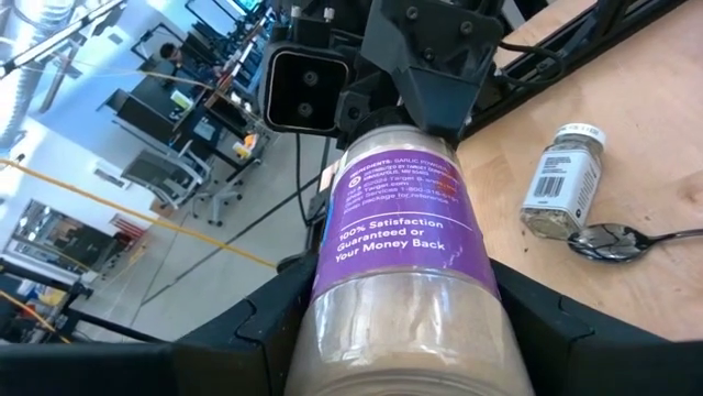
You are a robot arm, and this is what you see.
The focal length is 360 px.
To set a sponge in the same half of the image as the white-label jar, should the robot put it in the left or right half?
Right
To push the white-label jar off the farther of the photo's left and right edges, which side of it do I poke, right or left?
Right
